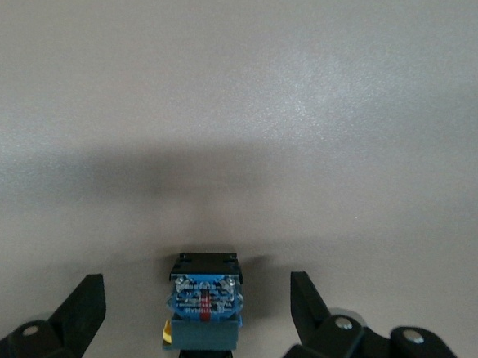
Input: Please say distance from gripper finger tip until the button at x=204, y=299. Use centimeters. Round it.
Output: around 2 cm
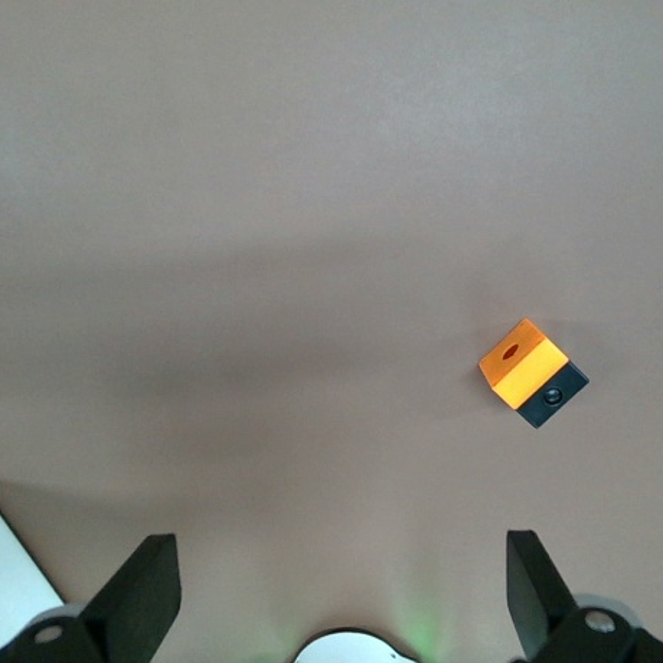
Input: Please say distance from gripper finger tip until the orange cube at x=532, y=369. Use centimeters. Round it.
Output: around 40 cm
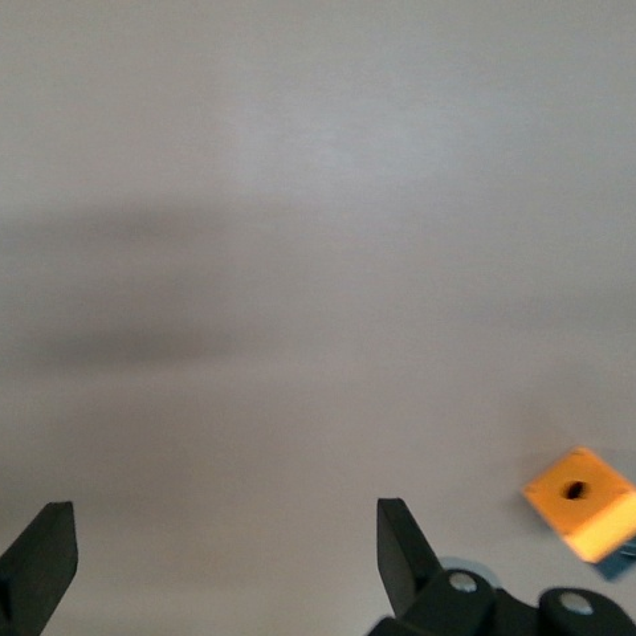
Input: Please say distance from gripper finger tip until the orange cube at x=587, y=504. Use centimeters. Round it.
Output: around 42 cm
